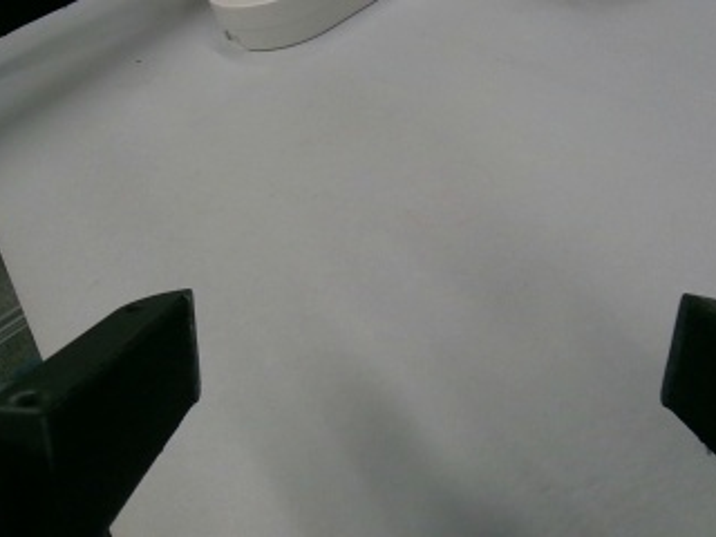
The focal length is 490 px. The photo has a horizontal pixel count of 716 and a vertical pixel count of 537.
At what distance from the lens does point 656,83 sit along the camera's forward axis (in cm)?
20.8

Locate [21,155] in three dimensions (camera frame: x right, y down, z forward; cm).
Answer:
(-21.4, -7.2, 31.7)

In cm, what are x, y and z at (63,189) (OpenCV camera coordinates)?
(-16.6, -4.5, 28.0)

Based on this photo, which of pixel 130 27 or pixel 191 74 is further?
pixel 130 27

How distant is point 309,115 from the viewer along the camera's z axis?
0.261 metres

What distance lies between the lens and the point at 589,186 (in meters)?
0.185

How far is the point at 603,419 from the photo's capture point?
5.33 inches

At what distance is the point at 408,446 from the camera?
0.146 m

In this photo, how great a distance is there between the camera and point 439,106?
238 mm

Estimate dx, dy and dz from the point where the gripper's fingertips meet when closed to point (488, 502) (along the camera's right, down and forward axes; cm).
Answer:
(2.2, 5.6, 2.0)

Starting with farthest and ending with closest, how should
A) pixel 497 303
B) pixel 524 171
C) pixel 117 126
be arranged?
pixel 117 126 > pixel 524 171 > pixel 497 303

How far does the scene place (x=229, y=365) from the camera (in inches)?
7.10

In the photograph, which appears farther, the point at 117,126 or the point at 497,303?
the point at 117,126

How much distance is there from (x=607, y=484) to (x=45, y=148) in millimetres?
350

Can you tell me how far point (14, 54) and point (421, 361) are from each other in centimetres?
46.5

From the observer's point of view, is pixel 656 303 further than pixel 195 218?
No

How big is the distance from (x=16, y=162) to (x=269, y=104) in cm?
17.0

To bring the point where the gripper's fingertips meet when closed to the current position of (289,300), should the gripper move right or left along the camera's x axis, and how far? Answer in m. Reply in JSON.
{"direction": "left", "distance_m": 0.040}

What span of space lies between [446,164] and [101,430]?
0.584 feet

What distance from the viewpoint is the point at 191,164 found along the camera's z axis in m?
0.262

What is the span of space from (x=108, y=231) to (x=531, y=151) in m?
0.205

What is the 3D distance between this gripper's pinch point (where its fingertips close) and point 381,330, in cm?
6.2

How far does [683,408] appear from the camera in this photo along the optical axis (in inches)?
3.36

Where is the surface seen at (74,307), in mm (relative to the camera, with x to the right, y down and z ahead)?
(-126, 17, 220)

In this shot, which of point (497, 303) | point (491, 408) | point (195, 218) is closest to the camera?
point (491, 408)

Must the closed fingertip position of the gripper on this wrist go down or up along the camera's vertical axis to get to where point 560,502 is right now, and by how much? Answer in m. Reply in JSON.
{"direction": "down", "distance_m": 0.054}

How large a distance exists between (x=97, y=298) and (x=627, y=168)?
0.230 metres
